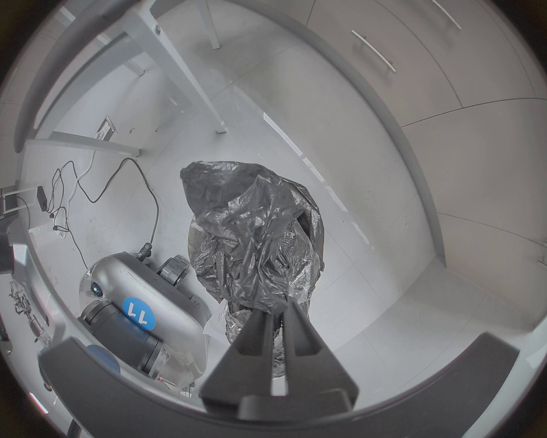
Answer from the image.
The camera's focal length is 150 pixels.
1. Of pixel (361, 306) and pixel (307, 120), which one is farther from the camera?
a) pixel (361, 306)
b) pixel (307, 120)
a
2. Looking at this photo, what's the depth of pixel (176, 299)?
a) 98.1 centimetres
b) 55.9 centimetres
c) 31.8 centimetres
c
3. ok so pixel (169, 98) and pixel (370, 259), which one is further away from the camera in this shot
a) pixel (370, 259)
b) pixel (169, 98)
a
4. Could you tell me how far apart pixel (176, 299) and pixel (370, 259) really are?
a) 70.7 centimetres
b) 32.8 centimetres
c) 15.2 centimetres
a
5. What's the z-distance of pixel (239, 126) from the camera?
a) 61.2 centimetres
b) 42.0 centimetres
c) 28.8 centimetres
b
6. From this vantage point, how far off is pixel (178, 263)?
a) 24.8 centimetres
b) 41.3 centimetres
b
